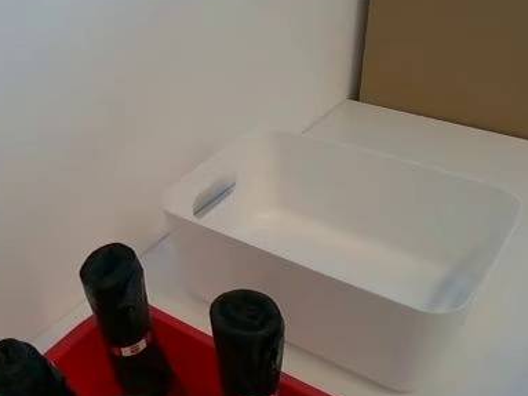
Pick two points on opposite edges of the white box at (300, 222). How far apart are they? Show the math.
Actual span ≈ 31.1 cm
Endpoints: (190, 172), (472, 300)
Span in the image = √((472 − 190)² + (300 − 172)²) = 310 px
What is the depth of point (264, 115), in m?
0.762
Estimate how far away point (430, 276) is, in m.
0.587
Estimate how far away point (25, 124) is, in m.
0.468
